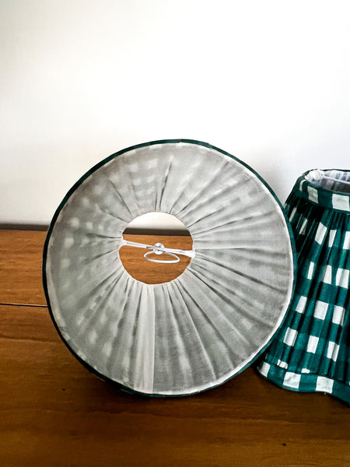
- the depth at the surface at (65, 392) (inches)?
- Approx. 25.4 inches
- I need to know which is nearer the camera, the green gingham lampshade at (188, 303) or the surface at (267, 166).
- The green gingham lampshade at (188, 303)
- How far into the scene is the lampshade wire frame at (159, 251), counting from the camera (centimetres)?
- Approx. 68.3 centimetres
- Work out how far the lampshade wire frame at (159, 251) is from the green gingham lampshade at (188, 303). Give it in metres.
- Approx. 0.068 metres
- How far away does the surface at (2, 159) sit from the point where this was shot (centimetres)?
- Approx. 90.3 centimetres
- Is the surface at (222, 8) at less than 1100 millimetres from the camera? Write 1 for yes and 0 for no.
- 1
